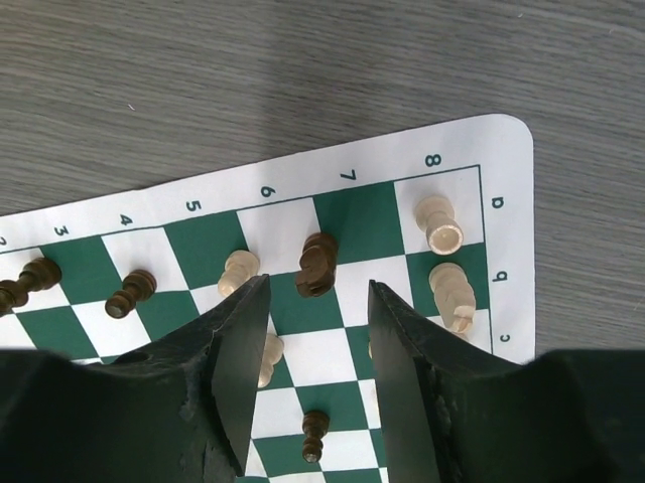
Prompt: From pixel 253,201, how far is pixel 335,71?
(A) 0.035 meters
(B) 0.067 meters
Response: (B) 0.067 meters

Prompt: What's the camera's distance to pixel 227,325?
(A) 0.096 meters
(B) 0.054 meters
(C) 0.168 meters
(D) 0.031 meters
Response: (A) 0.096 meters

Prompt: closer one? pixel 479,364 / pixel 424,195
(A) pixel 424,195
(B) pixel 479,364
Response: (B) pixel 479,364

